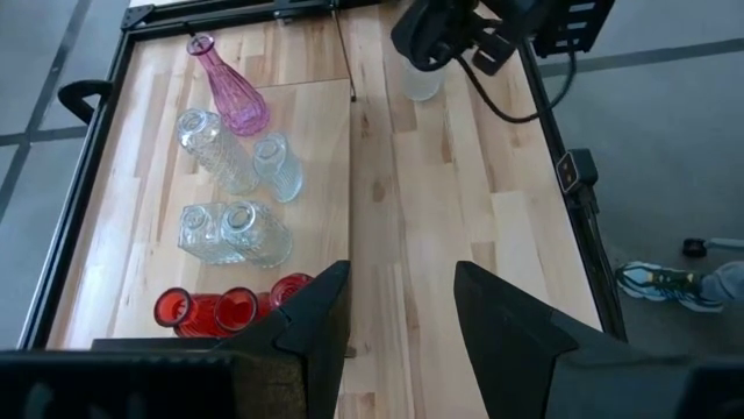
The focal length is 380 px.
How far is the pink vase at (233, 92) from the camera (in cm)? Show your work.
Physical size: about 14.7 cm
Endpoints: (205, 34), (254, 133)
Apparent size = sqrt((254 - 205)^2 + (133 - 34)^2) = 110 px
Depth = focal length * physical size / apparent size = 380 * 14.7 / 110 = 50.8 cm
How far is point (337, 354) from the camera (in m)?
0.08
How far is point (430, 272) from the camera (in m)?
0.49
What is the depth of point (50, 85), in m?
2.05
